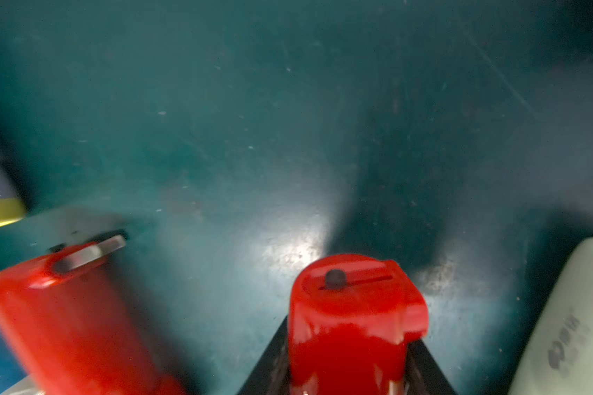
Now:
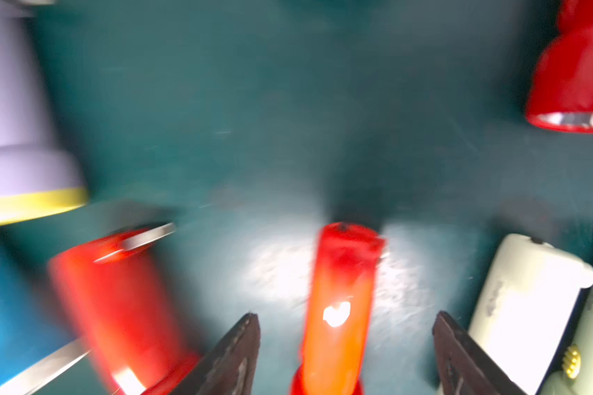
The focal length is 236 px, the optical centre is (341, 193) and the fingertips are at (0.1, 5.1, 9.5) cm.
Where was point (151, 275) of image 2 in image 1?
[106, 293]
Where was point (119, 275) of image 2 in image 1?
[60, 301]
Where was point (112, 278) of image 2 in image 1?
[50, 306]
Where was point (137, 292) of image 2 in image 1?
[86, 317]
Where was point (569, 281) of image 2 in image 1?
out of view
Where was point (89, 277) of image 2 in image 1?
[19, 308]
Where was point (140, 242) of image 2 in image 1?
[81, 260]
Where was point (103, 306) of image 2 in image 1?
[41, 340]
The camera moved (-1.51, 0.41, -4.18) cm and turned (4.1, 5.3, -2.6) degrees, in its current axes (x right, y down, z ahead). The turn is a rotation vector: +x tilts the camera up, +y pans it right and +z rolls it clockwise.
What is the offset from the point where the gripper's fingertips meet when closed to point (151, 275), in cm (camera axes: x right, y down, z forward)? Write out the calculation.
Match in image 1: (106, 293)
Lens distortion: small
Without the rotation = (106, 293) rotated by (-4.1, -5.3, 2.6) degrees = (43, 313)
Disparity in x = 43 - 151 = -108 px
Pixels from centre = 43 - 341 = -298 px
Depth = (focal length · move right - pixels from centre · move ahead) / disparity = (236 · (-1.51) - (-298) · (-4.18)) / (-108) = (-356.36 - 1245.64) / (-108) = -1602 / (-108) = 14.8 cm
Right of the camera ≈ -12.0 cm
Down from the camera ≈ 4.9 cm
From the fingertips = (right, down, depth) - fingertips = (-12.0, 4.9, 14.8) - (0.1, 5.1, 9.5) = (-12.1, -0.2, 5.3) cm
Between the fingers? no
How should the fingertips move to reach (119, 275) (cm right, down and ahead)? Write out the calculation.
Match in image 1: (60, 301)
Lens distortion: small
Without the rotation = (60, 301) rotated by (-4.1, -5.3, 2.6) degrees = (-19, 323)
Disparity in x = -19 - 119 = -138 px
Pixels from centre = -19 - 341 = -360 px
Depth = (focal length · move right - pixels from centre · move ahead) / disparity = (236 · (-1.51) - (-360) · (-4.18)) / (-138) = (-356.36 - 1504.8) / (-138) = -1861.16 / (-138) = 13.5 cm
Right of the camera ≈ -12.8 cm
Down from the camera ≈ 4.4 cm
From the fingertips = (right, down, depth) - fingertips = (-12.8, 4.4, 13.5) - (0.1, 5.1, 9.5) = (-12.9, -0.7, 4.0) cm
Between the fingers? no
